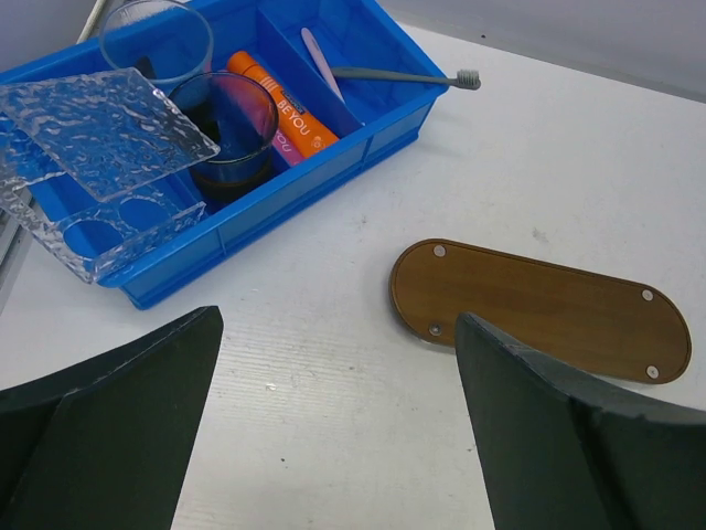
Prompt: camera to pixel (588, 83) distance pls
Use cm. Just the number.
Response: 56.3

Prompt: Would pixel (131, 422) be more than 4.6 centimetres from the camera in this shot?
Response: yes

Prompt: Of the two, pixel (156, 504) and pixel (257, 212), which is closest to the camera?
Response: pixel (156, 504)

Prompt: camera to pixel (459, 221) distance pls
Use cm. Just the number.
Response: 45.3

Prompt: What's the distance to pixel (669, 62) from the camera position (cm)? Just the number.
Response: 59.8

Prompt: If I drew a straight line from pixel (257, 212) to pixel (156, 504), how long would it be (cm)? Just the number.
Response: 26.7

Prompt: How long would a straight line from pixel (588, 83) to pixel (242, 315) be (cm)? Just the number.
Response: 53.0

